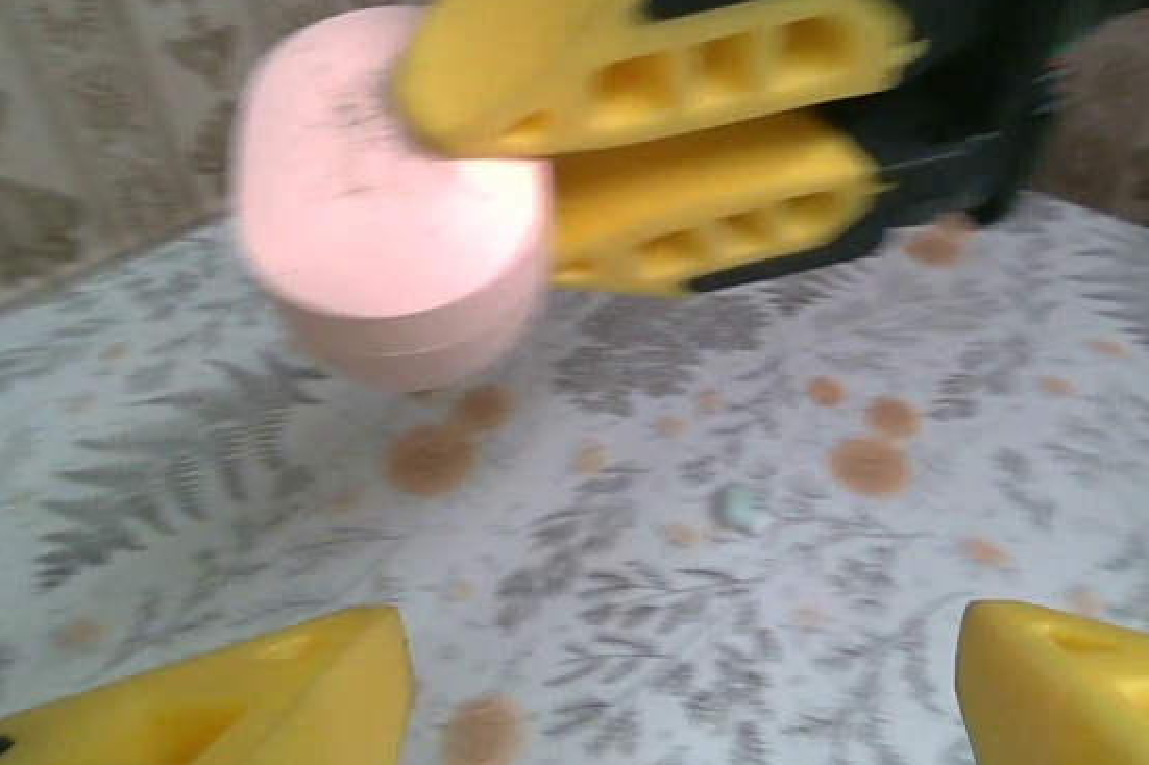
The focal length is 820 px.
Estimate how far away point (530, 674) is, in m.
0.321
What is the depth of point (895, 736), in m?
0.309
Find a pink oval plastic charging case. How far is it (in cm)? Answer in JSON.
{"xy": [399, 257], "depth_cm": 10.0}
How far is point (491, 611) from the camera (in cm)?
34.1
